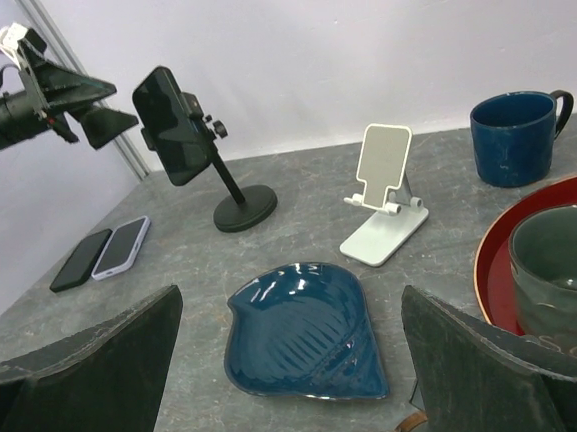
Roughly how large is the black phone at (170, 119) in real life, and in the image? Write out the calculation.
Real span: about 14.6 cm
Edges: (148, 75), (198, 174)
Span in pixels = sqrt((198 - 148)^2 + (174 - 75)^2) = 111 px
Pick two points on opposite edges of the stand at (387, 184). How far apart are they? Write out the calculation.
Real span: about 15.4 cm
Edges: (381, 264), (393, 126)
Span in pixels = sqrt((393 - 381)^2 + (264 - 126)^2) = 139 px
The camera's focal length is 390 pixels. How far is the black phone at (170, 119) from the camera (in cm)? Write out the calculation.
Depth = focal length * real span / span in pixels = 390 * 14.6 / 111 = 51.3 cm
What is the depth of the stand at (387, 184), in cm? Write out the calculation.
Depth = focal length * real span / span in pixels = 390 * 15.4 / 139 = 43.2 cm
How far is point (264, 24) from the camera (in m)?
0.664
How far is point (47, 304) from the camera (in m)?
0.657
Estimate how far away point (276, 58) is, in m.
0.698
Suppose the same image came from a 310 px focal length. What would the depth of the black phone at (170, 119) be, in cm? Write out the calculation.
Depth = focal length * real span / span in pixels = 310 * 14.6 / 111 = 40.8 cm
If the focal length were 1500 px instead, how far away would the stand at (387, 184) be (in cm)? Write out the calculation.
Depth = focal length * real span / span in pixels = 1500 * 15.4 / 139 = 166.2 cm
